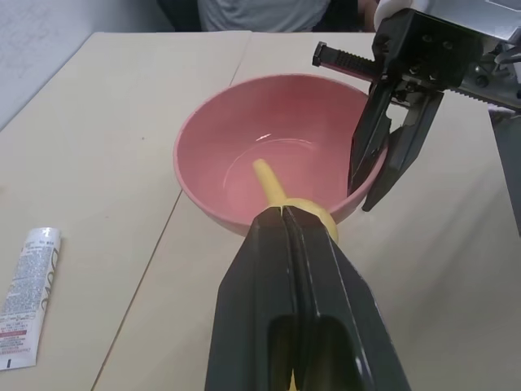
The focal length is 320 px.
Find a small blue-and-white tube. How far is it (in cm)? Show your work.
Location: (25, 296)
Edges: (7, 295), (47, 303)
Size in pixels = sqrt((47 - 7)^2 + (303 - 295)^2) = 41 px
Actual size: about 4.1 cm
Distance from the camera = focal length * actual size / size in pixels = 320 * 4.1 / 41 = 32.0 cm
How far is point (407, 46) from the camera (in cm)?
15.0
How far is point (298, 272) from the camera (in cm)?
6.4
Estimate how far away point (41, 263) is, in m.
0.334
